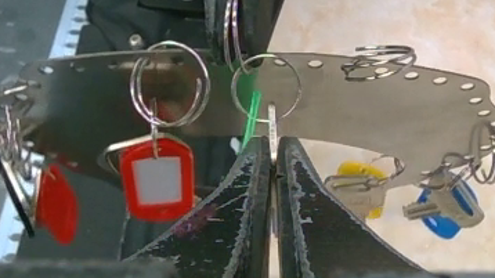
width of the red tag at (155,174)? 2.1 centimetres
